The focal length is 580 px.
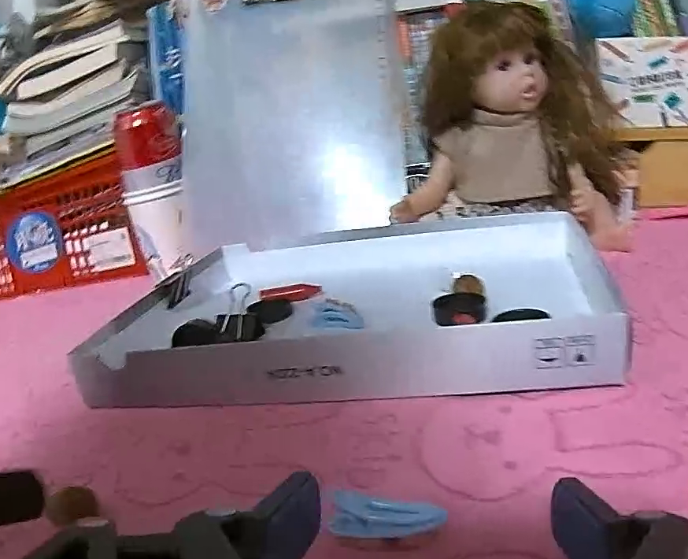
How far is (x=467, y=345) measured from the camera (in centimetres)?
25.4

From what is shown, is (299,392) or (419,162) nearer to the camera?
(299,392)

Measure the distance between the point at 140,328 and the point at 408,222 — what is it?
0.25 meters

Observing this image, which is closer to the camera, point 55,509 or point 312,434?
point 55,509

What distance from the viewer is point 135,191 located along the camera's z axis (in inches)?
22.05

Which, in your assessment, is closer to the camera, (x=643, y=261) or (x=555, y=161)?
(x=643, y=261)

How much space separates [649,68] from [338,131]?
1.050ft

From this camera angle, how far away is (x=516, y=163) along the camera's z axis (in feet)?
1.61

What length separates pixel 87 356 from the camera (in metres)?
0.31

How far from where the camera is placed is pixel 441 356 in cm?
25.9

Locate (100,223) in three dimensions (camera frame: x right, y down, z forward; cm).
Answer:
(-28.9, -7.1, 65.2)

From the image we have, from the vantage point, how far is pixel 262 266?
0.51 m

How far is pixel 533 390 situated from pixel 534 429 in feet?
0.10

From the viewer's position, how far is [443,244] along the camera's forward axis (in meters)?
0.47

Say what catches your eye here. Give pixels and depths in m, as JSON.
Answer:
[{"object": "red crate", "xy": [38, 243], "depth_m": 0.680}, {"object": "shallow white box", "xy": [368, 369], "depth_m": 0.269}, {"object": "clipboard", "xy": [290, 117], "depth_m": 0.568}, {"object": "long-haired doll", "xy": [512, 132], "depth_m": 0.487}, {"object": "small blue hair clip", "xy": [386, 518], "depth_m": 0.174}]

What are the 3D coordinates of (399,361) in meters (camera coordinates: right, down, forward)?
(0.025, 0.037, 0.264)

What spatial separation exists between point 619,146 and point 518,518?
0.42m

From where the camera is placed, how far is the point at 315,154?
0.56 metres
